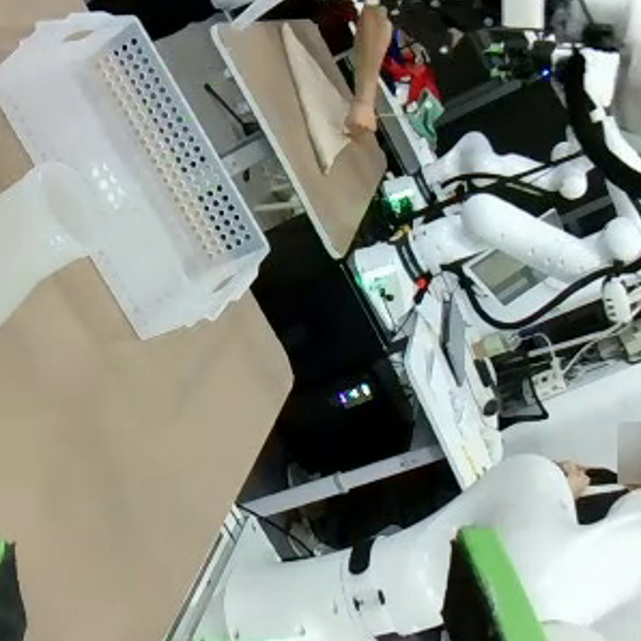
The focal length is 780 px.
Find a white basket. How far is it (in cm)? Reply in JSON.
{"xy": [76, 112], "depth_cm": 60.5}
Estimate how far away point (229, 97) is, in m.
3.838
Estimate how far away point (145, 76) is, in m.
0.776
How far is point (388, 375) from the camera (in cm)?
278.2
